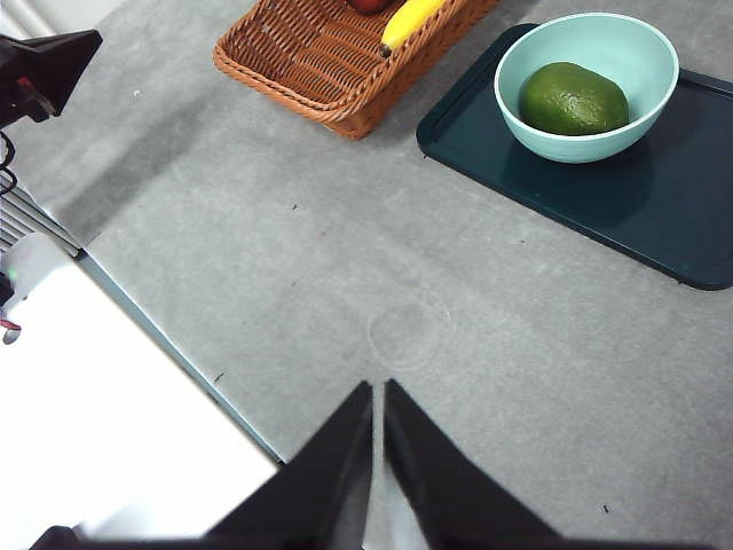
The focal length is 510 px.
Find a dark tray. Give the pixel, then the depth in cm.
x=641, y=219, 36.1 cm
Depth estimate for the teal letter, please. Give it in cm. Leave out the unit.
not in frame
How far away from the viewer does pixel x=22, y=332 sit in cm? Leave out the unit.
48.2
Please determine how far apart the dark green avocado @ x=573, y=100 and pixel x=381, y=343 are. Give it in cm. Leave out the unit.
21.7
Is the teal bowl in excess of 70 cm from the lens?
no
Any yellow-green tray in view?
no
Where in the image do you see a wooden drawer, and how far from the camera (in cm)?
not in view
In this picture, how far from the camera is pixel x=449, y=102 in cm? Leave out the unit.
46.5
